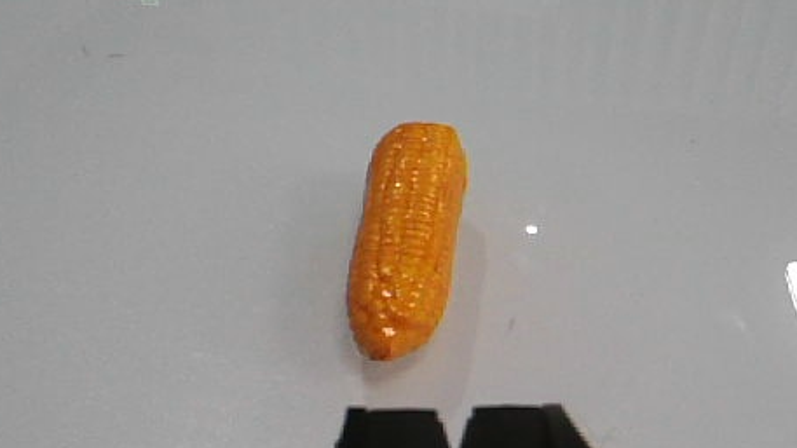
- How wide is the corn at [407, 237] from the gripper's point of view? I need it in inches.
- 1.6 in
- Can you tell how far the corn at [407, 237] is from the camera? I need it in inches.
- 13.0 in
